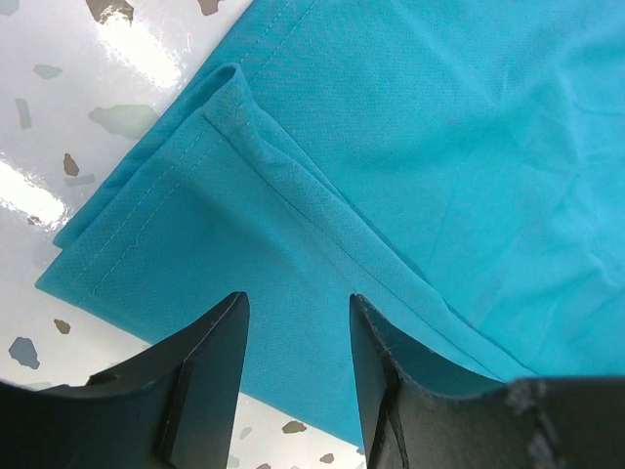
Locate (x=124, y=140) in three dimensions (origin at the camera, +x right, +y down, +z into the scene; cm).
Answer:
(-7.9, -4.0, 15.3)

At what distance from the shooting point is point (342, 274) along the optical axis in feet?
0.663

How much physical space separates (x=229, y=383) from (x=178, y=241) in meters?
0.080

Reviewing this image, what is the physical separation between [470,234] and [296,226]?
112 millimetres

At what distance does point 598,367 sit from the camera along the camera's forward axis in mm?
326

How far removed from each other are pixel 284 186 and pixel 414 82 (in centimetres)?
8.6

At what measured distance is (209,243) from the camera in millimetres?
174

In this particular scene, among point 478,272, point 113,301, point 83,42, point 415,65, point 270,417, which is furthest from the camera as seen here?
point 478,272

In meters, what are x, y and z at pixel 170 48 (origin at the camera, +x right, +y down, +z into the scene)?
(-0.060, -0.076, 0.151)

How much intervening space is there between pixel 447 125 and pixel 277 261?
11.7 cm

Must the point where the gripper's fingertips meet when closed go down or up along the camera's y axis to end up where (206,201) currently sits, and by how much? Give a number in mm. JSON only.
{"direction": "up", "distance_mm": 40}

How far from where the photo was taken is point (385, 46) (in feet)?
0.598

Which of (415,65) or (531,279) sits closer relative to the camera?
(415,65)

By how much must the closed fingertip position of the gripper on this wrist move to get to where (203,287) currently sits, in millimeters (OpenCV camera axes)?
(-46, -1, 31)

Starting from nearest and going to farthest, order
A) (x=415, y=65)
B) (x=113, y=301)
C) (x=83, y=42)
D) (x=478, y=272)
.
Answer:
(x=83, y=42) < (x=113, y=301) < (x=415, y=65) < (x=478, y=272)

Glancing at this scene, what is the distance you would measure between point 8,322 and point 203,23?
0.146m

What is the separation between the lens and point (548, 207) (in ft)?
0.814

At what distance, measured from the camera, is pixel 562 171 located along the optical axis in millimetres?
245

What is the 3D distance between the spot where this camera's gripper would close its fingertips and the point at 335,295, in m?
0.060

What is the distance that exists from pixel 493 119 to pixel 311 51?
0.371 feet

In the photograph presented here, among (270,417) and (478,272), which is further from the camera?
(478,272)

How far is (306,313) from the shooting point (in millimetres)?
202

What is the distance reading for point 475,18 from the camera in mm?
196

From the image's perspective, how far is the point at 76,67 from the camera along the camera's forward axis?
0.465ft

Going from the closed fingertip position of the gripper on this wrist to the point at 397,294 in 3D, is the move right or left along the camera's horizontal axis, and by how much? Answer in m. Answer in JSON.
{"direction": "right", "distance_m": 0.052}

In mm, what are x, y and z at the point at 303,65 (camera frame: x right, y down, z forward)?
(-7, -77, 171)

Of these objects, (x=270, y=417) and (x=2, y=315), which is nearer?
(x=2, y=315)
